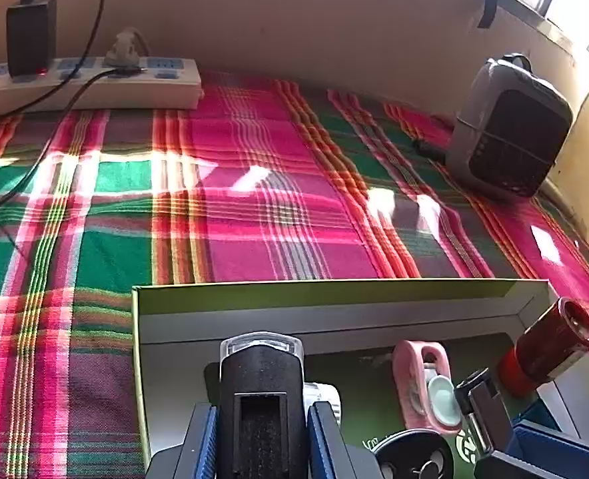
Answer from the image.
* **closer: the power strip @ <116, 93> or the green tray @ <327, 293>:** The green tray
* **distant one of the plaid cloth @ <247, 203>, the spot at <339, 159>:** The spot at <339, 159>
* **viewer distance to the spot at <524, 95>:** 32.3 cm
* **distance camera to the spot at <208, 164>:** 27.4 cm
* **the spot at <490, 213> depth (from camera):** 36.0 cm
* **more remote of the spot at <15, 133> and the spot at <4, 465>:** The spot at <15, 133>
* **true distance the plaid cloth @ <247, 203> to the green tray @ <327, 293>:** 9.7 cm
